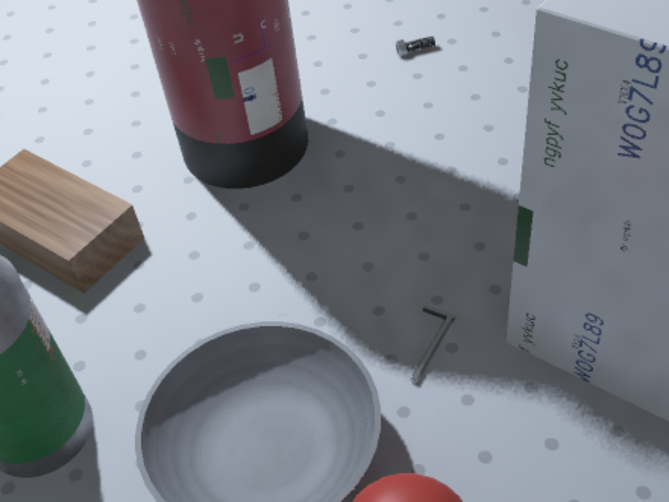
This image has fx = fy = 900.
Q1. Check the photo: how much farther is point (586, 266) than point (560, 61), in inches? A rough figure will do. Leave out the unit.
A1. 3

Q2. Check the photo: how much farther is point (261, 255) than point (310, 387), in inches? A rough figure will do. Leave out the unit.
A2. 3

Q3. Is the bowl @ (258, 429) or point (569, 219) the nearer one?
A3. point (569, 219)

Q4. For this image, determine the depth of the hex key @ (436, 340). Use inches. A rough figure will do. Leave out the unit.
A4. 20

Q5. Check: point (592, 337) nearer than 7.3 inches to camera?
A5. no

